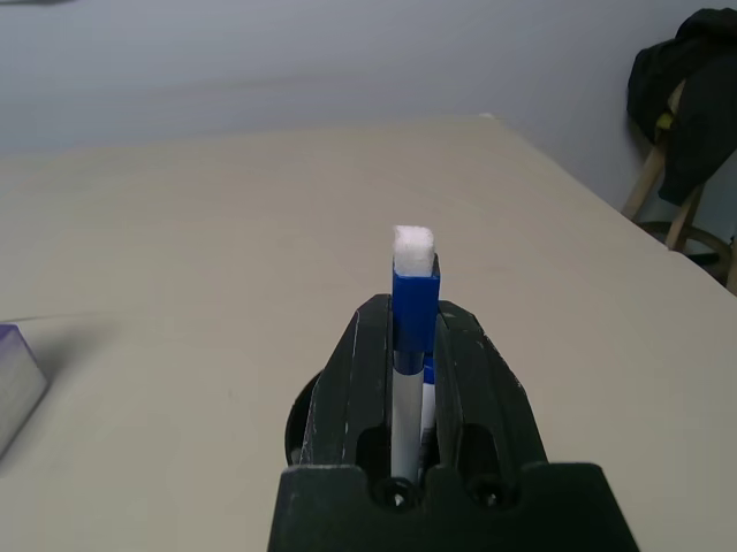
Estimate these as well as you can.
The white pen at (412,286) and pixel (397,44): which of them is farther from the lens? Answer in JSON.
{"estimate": "pixel (397,44)"}

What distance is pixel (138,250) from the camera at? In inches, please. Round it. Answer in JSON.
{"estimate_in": 22}

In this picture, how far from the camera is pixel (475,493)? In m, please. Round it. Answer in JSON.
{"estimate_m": 0.06}

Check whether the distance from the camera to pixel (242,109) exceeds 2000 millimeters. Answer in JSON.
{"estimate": false}

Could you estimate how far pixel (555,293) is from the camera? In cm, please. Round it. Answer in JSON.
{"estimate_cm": 43}

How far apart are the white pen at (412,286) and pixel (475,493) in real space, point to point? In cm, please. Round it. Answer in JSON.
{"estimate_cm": 7}

